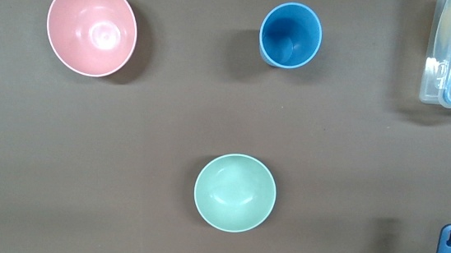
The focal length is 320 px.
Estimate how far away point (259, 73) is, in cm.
53.6
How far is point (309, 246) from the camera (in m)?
0.60
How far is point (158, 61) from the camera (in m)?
0.53
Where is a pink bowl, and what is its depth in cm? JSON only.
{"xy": [90, 25], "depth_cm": 51.0}
